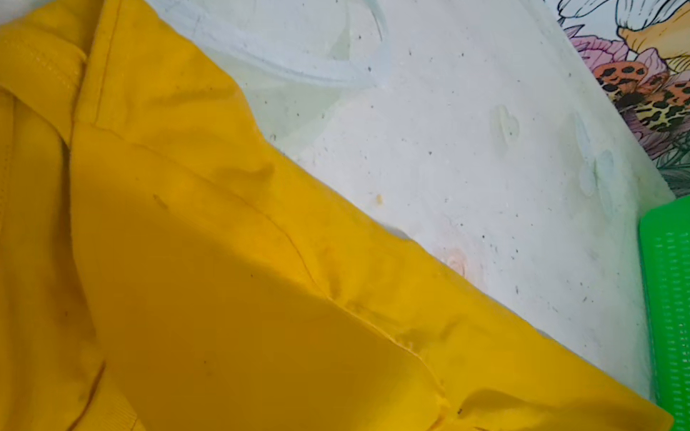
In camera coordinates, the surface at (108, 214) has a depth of 0.157 m.
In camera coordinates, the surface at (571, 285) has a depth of 0.496 m.
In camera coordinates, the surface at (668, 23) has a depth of 0.605 m.
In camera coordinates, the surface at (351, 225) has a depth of 0.271 m.
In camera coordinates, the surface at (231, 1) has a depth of 0.246 m.
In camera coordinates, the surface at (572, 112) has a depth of 0.569 m.
